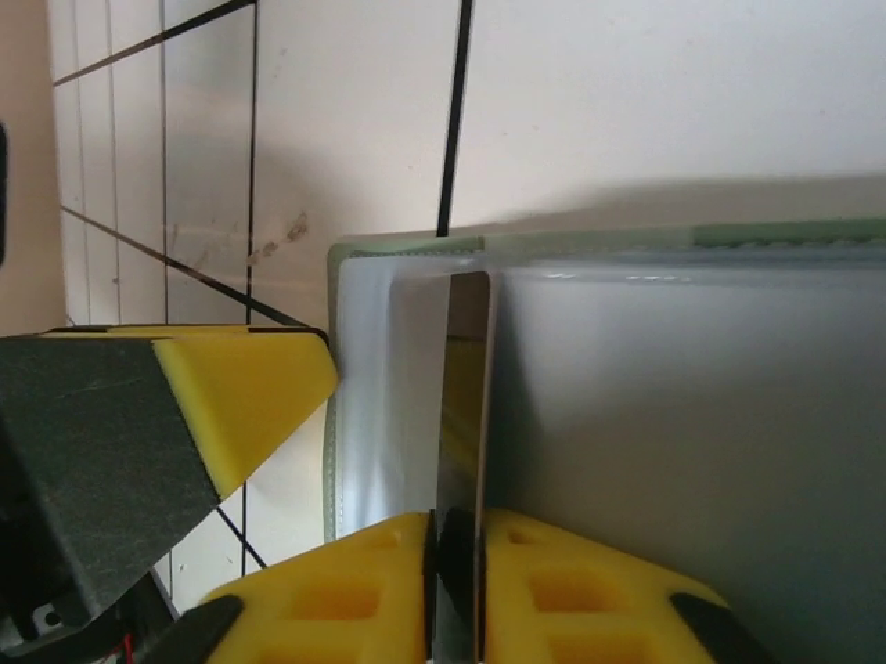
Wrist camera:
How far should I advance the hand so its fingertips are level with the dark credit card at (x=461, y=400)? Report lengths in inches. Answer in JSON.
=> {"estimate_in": 0.8}
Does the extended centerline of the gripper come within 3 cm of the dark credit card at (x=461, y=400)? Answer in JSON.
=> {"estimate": true}
